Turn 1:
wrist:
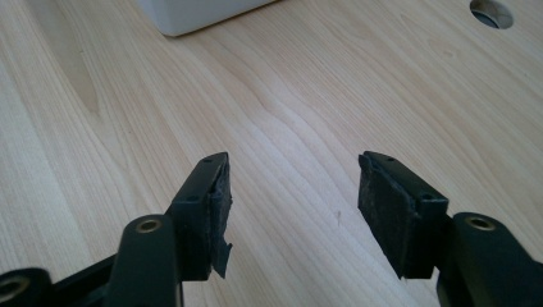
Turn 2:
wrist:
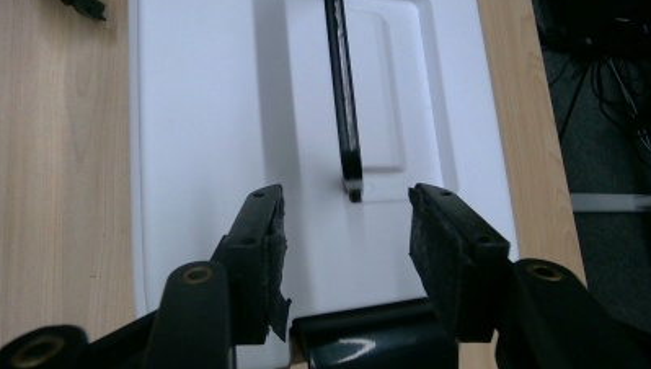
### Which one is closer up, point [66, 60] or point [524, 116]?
Point [66, 60]

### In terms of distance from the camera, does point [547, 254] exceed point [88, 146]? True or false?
True

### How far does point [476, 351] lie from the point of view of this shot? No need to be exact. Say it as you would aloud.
Three hundred thirty-three millimetres

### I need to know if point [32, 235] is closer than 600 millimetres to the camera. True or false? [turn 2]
True

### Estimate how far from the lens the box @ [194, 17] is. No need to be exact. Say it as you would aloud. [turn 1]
Two hundred twenty-two millimetres

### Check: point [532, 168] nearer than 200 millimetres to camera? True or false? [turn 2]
False

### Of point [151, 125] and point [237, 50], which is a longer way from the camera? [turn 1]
Point [237, 50]

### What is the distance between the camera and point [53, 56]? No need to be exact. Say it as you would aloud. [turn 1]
Two hundred twelve millimetres

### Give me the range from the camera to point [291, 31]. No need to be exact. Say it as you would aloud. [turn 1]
Two hundred fifty-six millimetres

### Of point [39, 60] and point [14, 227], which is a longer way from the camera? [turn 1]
Point [39, 60]

